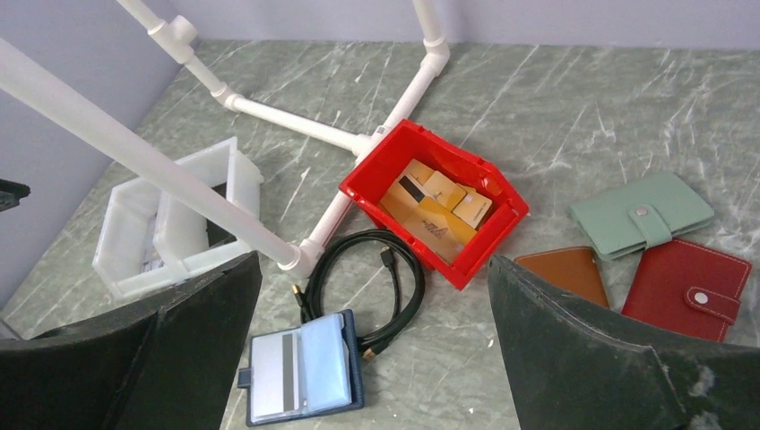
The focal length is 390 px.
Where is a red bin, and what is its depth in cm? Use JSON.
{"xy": [410, 142], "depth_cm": 49.6}
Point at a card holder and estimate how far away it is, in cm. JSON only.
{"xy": [640, 214], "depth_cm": 37.9}
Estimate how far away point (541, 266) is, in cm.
40.3
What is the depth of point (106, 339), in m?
0.07
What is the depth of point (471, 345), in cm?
40.9
